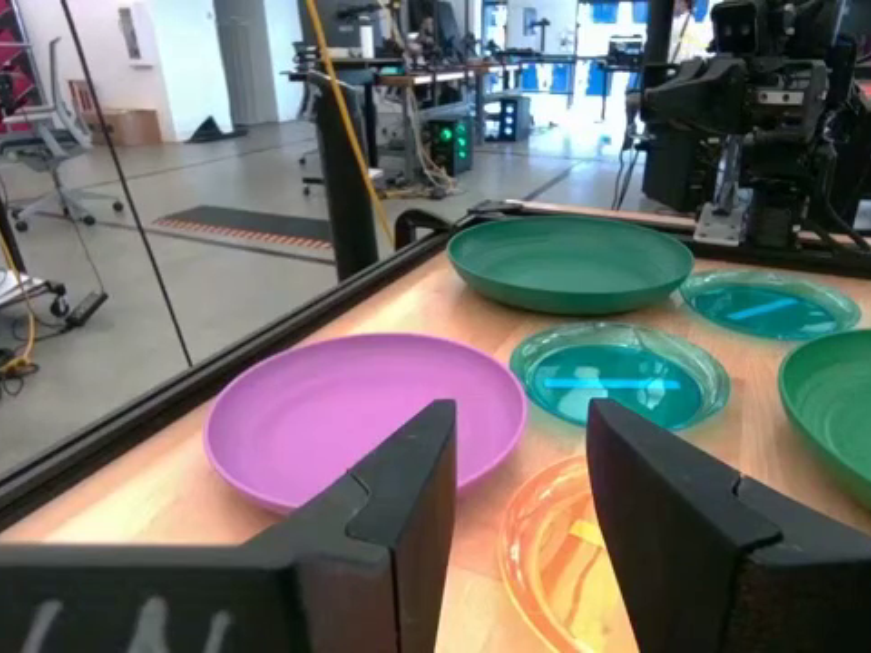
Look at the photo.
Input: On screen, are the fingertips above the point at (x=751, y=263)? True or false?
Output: false
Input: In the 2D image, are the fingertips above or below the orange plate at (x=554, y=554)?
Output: above
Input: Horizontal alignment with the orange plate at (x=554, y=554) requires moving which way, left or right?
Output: right
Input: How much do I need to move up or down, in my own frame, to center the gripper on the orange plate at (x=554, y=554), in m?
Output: down: 0.146 meters
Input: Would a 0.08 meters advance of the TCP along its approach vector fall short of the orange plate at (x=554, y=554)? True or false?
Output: true
